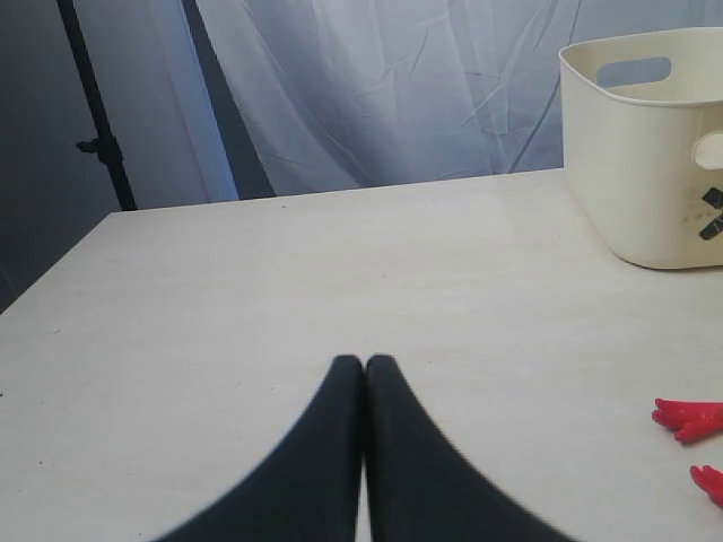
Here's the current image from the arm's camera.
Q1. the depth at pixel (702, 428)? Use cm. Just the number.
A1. 31.7

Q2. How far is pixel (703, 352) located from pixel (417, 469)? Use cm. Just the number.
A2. 37.6

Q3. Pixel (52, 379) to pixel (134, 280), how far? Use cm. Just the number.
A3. 14.8

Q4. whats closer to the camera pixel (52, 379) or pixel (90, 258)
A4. pixel (52, 379)

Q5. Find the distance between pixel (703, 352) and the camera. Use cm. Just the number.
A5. 37.6

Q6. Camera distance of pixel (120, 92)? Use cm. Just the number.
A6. 106.3

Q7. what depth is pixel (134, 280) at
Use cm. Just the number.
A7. 58.1

